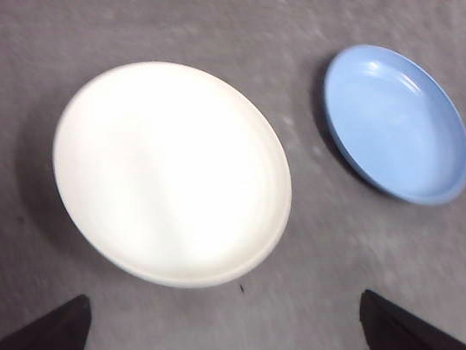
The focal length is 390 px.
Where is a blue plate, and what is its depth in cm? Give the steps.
Pixel: (397, 126)
Endpoints: (332, 62), (461, 191)
Apparent size = sqrt((461 - 332)**2 + (191 - 62)**2) = 182 px
Actual size ~ 21.0 cm
Depth = focal length * actual size / apparent size = 390 * 21.0 / 182 = 45.0 cm
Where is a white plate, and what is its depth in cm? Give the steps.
Pixel: (173, 173)
Endpoints: (84, 86), (259, 262)
Apparent size = sqrt((259 - 84)**2 + (262 - 86)**2) = 248 px
Actual size ~ 20.4 cm
Depth = focal length * actual size / apparent size = 390 * 20.4 / 248 = 32.1 cm
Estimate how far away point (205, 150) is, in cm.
37.5
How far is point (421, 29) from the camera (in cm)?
58.5
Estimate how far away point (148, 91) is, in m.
0.361
